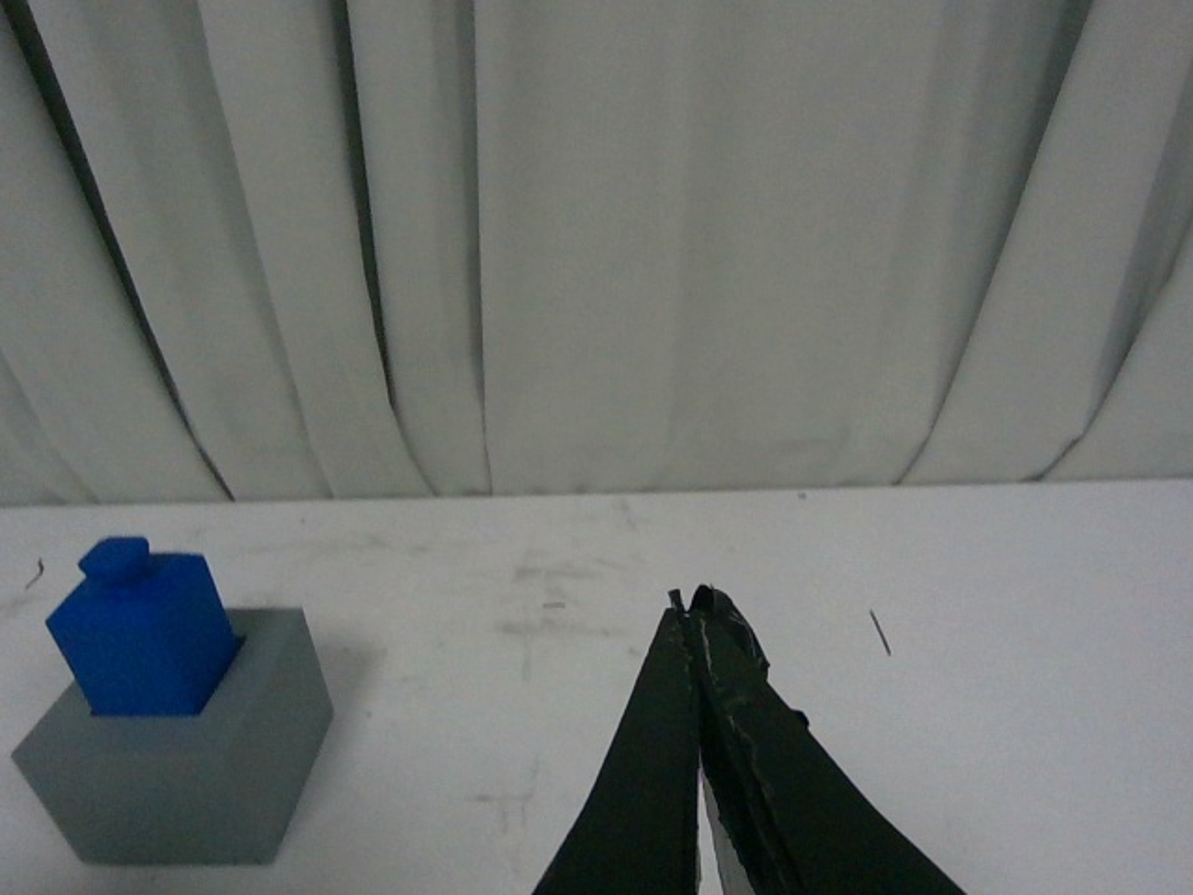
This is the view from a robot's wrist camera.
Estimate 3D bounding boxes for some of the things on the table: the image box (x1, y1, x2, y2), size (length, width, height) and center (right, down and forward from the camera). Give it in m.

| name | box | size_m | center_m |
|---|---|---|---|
| gray box | [13, 610, 332, 865] | [0.094, 0.082, 0.081] | [-0.192, 0.142, 0.356] |

